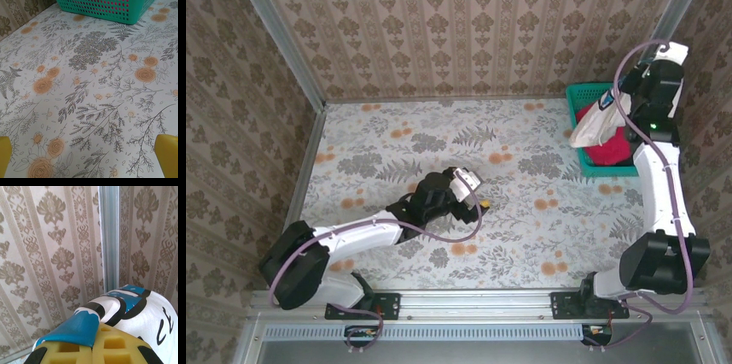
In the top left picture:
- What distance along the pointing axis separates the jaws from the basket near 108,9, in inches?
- Around 15 in to go.
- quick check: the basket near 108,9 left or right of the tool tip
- Looks like right.
